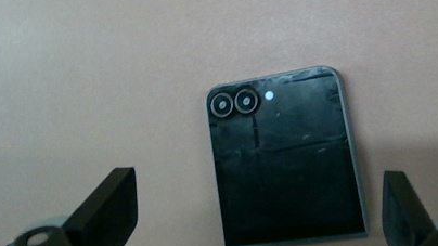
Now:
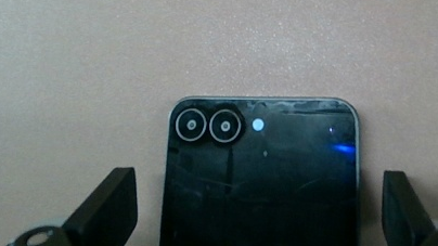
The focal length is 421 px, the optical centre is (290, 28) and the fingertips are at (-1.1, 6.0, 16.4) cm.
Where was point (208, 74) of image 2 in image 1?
[227, 67]
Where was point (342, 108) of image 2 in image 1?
[325, 72]
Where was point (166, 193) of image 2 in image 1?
[215, 157]
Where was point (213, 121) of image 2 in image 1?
[237, 100]
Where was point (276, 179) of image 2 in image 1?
[289, 131]
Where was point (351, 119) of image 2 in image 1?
[333, 78]
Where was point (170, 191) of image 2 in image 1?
[218, 154]
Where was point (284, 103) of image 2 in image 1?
[284, 76]
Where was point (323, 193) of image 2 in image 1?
[325, 135]
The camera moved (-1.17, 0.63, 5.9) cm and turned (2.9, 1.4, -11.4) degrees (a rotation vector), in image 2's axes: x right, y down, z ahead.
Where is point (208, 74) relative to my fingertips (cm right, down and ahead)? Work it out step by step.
In image 1: (227, 67)
Lens distortion: small
Corrected for the turn = (227, 67) rotated by (-2.9, -1.4, 11.4) degrees = (207, 74)
Disparity in x = 207 - 208 = -1 px, too small to triangulate
Depth ≈ 18.1 cm
Right of the camera = (x - centre x) · depth / focal length = (208 - 290) · 18.1 / 421 = -3.5 cm
Down from the camera = (y - centre y) · depth / focal length = (74 - 28) · 18.1 / 421 = 2.0 cm
Offset = (right, down, depth) - fingertips = (-3.5, 2.0, 18.1) - (-1.1, 6.0, 16.4) = (-2.4, -4.0, 1.7) cm
Between the fingers? no
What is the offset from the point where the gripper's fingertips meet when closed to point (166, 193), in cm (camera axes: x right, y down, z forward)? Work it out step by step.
In image 1: (215, 157)
Lens distortion: small
Corrected for the turn = (215, 157) rotated by (-2.9, -1.4, 11.4) degrees = (176, 162)
Disparity in y = 162 - 193 = -31 px
Pixels from centre = 162 - 28 = 134 px
Depth = (focal length · move down - pixels from centre · move ahead) / disparity = (421 · 0.63 - 134 · 5.9) / (-31) = (265.23 - 790.6) / (-31) = -525.37 / (-31) = 16.9 cm
Right of the camera = (x - centre x) · depth / focal length = (166 - 290) · 16.9 / 421 = -5.0 cm
Down from the camera = (y - centre y) · depth / focal length = (193 - 28) · 16.9 / 421 = 6.6 cm
Offset = (right, down, depth) - fingertips = (-5.0, 6.6, 16.9) - (-1.1, 6.0, 16.4) = (-3.9, 0.6, 0.5) cm
Between the fingers? maybe
